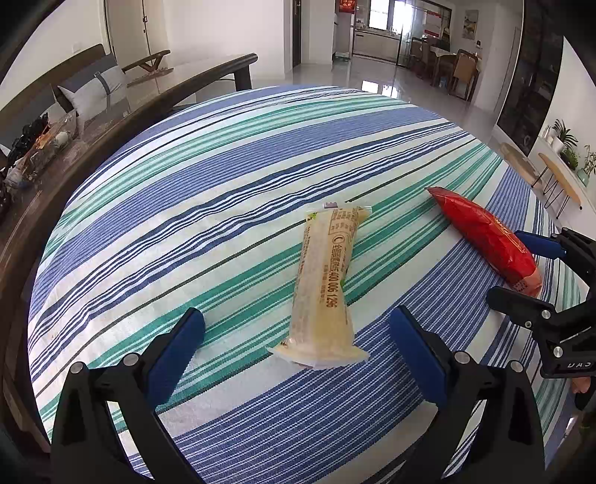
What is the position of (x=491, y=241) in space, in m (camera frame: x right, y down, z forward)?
(0.136, -0.006, 0.117)

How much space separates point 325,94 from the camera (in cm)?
31.8

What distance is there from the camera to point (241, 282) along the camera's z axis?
0.122 metres

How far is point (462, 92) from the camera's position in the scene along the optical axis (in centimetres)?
230.1

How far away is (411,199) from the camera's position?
0.538 feet

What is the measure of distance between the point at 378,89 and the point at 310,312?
262.2cm

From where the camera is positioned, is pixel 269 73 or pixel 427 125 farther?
pixel 269 73

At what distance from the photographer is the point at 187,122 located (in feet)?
0.855

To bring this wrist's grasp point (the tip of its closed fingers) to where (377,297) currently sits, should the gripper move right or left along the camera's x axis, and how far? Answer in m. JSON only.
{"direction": "right", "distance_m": 0.044}

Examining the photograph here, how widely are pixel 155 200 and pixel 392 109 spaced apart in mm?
354

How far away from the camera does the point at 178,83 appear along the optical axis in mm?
342

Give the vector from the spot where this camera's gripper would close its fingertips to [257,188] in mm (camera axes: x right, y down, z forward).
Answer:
(-31, -82, 38)

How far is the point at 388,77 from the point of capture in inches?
95.23

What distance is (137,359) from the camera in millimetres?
60

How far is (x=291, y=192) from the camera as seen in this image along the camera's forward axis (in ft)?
0.540

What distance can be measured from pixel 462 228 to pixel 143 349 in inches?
8.71

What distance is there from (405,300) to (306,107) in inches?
11.01

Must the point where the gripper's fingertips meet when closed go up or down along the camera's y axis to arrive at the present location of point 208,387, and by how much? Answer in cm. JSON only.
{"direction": "down", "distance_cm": 3.2}

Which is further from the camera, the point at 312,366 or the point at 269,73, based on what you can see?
the point at 269,73

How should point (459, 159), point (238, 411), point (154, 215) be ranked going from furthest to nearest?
point (459, 159) → point (154, 215) → point (238, 411)

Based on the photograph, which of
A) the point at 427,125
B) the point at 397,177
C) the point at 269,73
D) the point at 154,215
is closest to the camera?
the point at 154,215

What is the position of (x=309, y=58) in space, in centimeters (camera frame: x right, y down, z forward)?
(17.7, -289.5, 255.0)

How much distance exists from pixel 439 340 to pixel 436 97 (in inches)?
130.79

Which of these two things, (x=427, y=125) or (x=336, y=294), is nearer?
(x=336, y=294)

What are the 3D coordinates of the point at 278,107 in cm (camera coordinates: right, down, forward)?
(-2.7, -19.8, 27.2)

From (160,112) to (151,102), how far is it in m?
0.030

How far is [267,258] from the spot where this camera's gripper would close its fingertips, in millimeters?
34
